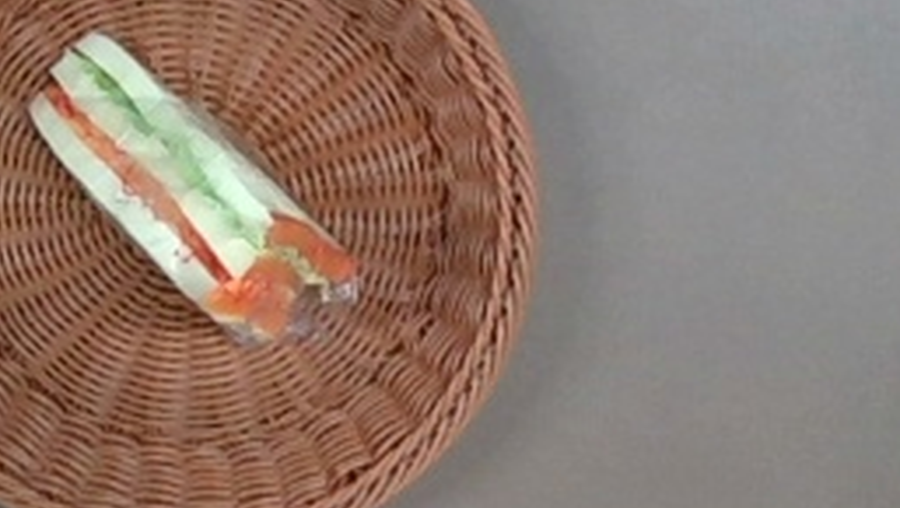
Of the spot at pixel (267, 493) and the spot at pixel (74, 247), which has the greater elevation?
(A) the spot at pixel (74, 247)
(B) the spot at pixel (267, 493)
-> B
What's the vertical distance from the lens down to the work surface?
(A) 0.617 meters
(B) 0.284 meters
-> A
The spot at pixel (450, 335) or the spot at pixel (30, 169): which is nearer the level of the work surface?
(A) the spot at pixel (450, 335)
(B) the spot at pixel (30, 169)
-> B
